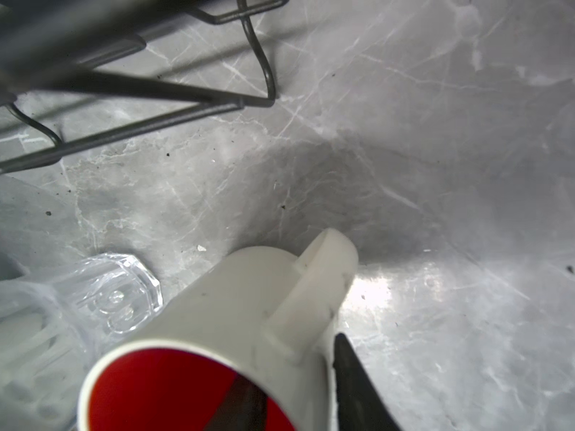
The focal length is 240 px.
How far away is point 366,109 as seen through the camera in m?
0.117

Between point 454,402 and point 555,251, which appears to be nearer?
point 555,251

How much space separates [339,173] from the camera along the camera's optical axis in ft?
0.416

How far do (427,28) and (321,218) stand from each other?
0.318 feet

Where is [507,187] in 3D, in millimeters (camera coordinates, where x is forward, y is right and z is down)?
(109, 104, -12)

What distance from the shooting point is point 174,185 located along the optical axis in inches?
6.02

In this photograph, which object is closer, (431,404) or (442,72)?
(442,72)

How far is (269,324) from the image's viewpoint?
7.5 cm

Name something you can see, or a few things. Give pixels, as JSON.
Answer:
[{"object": "red-inside mug", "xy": [229, 298]}, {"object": "clear glass", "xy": [117, 295]}]

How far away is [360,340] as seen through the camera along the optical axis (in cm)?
14.4

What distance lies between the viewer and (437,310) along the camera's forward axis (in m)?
0.129

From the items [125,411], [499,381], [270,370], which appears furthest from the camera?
[499,381]

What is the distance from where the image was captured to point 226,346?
0.068m

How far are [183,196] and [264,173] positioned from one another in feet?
0.183

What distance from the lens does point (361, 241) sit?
0.131m

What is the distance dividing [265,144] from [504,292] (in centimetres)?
14.4

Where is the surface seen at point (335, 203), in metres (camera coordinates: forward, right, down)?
(0.131, 0.026, -0.006)

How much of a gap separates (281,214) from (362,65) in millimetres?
82
